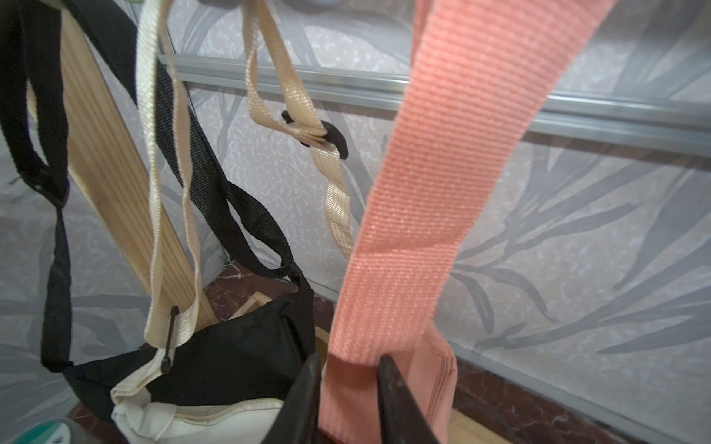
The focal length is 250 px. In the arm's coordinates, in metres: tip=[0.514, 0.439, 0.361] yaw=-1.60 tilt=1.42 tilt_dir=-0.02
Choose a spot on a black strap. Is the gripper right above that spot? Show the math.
Black strap: pixel (107, 25)
Going straight down, the gripper lands at: (348, 365)
Gap right in the image ~ -0.115 m
Gap up in the image ~ 0.102 m
Image right, in the arm's axes = (cos(yaw), sin(yaw)) = (cos(-1.60), sin(-1.60)) = (-0.029, -1.000)
Image up, in the arm's axes = (-sin(yaw), cos(yaw)) = (1.000, -0.029)
Move = gap right * image right + gap up * image up = -0.115 * (-0.029, -1.000) + 0.102 * (1.000, -0.029) = (0.105, 0.112) m
New position = tip + move = (0.514, 0.439) + (0.105, 0.112) = (0.619, 0.551) m
Length of the move = sqrt(0.105**2 + 0.112**2) = 0.154 m
Lined up (within 0.02 m)? 0.154 >= 0.02, so no
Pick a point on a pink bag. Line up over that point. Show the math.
Pink bag: pixel (494, 51)
Going straight down, the gripper lands at: (348, 365)
Gap right in the image ~ 0.037 m
Gap up in the image ~ 0.020 m
Image right, in the arm's axes = (cos(yaw), sin(yaw)) = (cos(-1.60), sin(-1.60)) = (-0.029, -1.000)
Image up, in the arm's axes = (-sin(yaw), cos(yaw)) = (1.000, -0.029)
Move = gap right * image right + gap up * image up = 0.037 * (-0.029, -1.000) + 0.020 * (1.000, -0.029) = (0.019, -0.038) m
New position = tip + move = (0.514, 0.439) + (0.019, -0.038) = (0.533, 0.401) m
Length of the move = sqrt(0.019**2 + (-0.038)**2) = 0.042 m
Lined up to begin with (within 0.02 m)? 0.042 >= 0.02, so no
